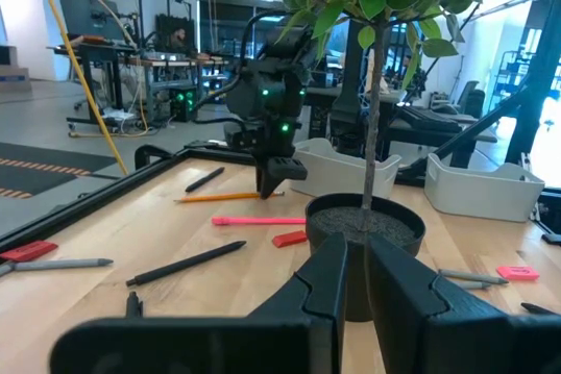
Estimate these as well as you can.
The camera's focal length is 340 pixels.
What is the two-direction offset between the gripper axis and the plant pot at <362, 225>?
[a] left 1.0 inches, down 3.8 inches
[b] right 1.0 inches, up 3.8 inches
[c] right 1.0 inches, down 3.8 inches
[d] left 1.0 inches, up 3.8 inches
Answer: [c]
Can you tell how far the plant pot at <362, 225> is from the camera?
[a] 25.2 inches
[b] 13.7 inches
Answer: [b]
